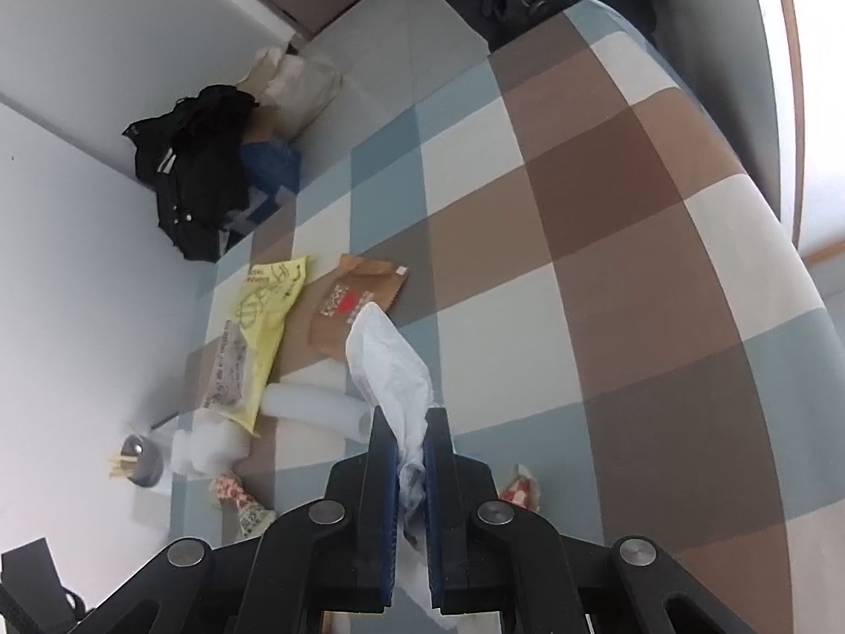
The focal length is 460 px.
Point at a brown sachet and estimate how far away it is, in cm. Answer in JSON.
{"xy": [360, 280], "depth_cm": 27.0}
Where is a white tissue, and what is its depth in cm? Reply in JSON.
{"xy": [389, 371], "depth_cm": 12.0}
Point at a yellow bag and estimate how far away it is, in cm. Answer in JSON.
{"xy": [248, 344], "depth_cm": 30.5}
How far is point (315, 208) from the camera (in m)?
0.347
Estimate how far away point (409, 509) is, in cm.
10.5
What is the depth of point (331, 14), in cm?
211.0
